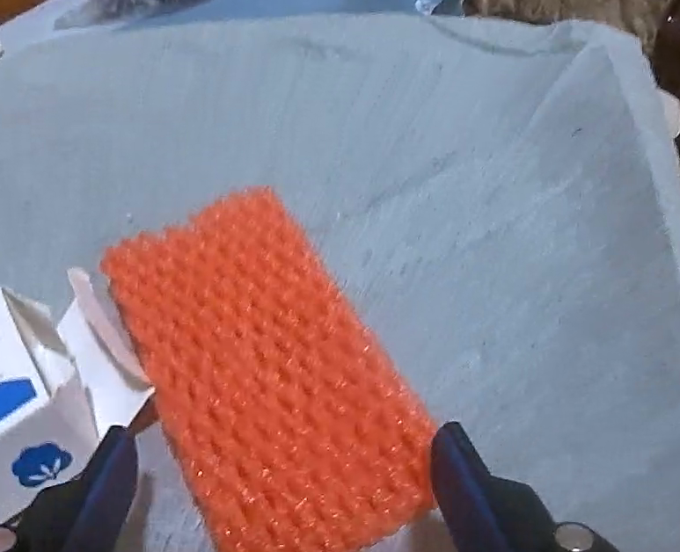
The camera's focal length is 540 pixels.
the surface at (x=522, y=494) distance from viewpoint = 8.8 centimeters.
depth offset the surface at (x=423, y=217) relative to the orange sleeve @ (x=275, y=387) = 7.0 centimeters.
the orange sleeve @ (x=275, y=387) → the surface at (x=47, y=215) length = 17.4 centimeters.
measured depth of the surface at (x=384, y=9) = 63.2 centimeters.
